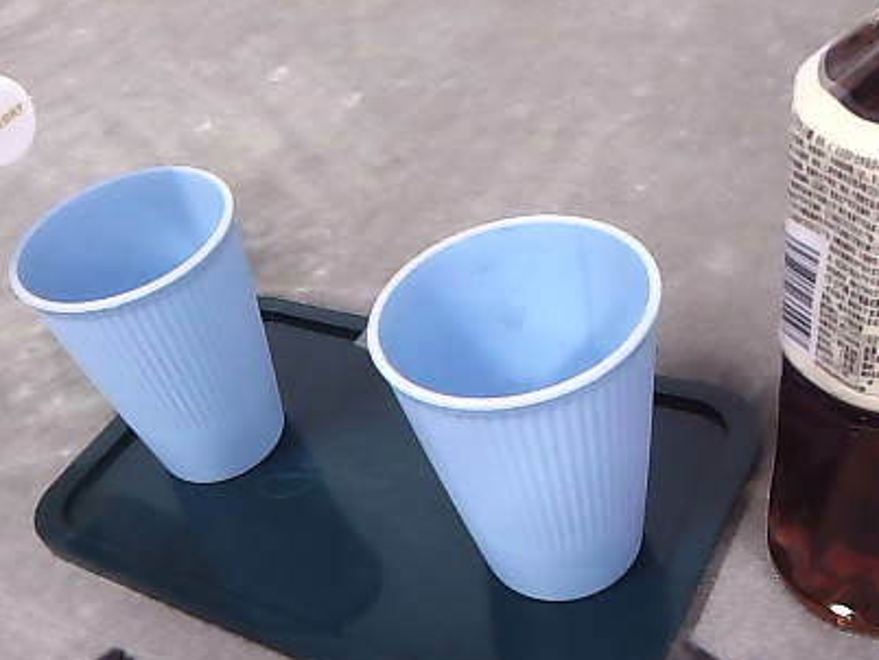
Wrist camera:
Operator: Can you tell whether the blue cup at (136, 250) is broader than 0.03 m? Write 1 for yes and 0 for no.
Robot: 1
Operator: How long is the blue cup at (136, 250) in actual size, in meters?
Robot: 0.117 m
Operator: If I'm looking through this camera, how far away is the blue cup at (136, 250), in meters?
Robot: 0.385 m
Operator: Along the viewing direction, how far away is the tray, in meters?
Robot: 0.366 m
